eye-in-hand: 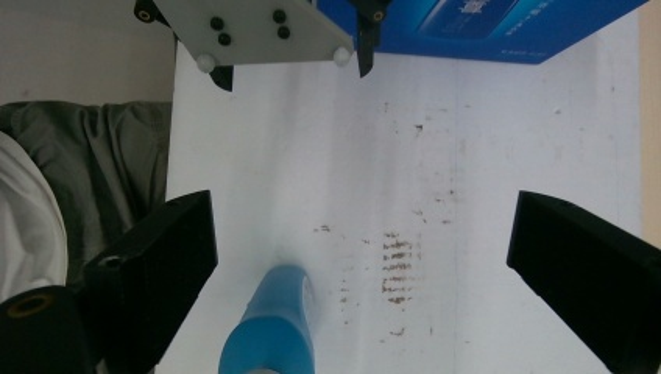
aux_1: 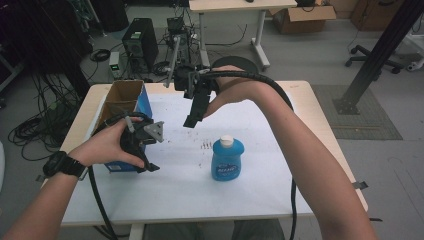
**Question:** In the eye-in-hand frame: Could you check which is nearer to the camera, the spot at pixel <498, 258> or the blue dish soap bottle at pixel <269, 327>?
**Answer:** The blue dish soap bottle at pixel <269, 327>

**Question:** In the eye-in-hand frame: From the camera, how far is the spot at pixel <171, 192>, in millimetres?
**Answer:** ~348 mm

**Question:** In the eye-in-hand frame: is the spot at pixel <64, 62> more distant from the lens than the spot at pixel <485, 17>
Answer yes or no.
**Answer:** Yes

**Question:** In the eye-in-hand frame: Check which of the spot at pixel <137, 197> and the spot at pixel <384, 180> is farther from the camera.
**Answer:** The spot at pixel <137, 197>

